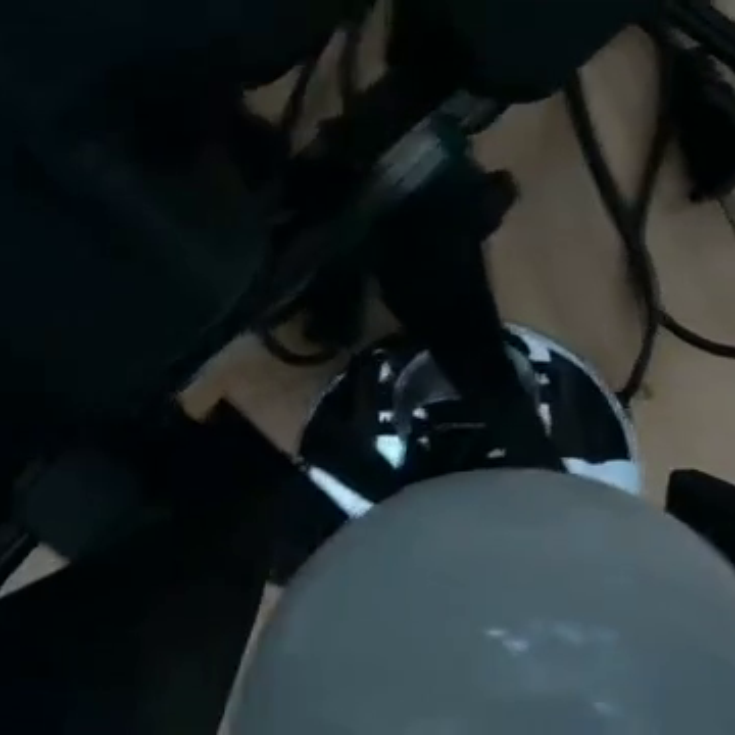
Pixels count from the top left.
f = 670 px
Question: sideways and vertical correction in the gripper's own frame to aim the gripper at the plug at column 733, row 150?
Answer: Right by 0.077 meters / up by 0.049 meters.

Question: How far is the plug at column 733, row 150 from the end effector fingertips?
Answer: Roughly 0.129 meters.

